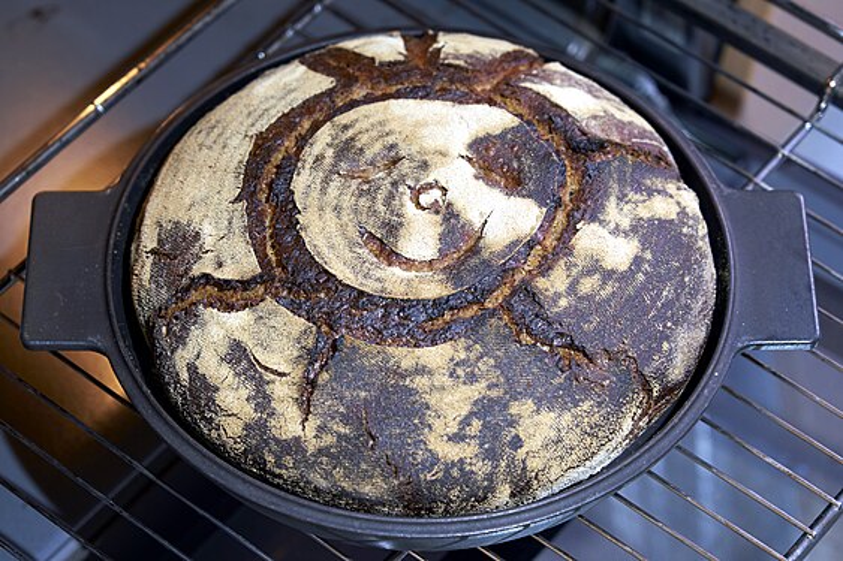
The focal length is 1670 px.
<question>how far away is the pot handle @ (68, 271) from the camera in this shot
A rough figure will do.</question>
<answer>0.75 metres</answer>
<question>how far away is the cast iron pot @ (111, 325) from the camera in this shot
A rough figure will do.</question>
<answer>0.74 metres</answer>
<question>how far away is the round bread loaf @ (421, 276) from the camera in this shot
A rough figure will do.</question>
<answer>0.71 metres</answer>
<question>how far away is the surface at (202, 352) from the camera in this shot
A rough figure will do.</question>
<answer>0.72 metres</answer>
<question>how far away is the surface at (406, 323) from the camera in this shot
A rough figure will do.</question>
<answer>0.70 metres</answer>
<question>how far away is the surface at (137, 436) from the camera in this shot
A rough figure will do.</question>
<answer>0.83 metres</answer>
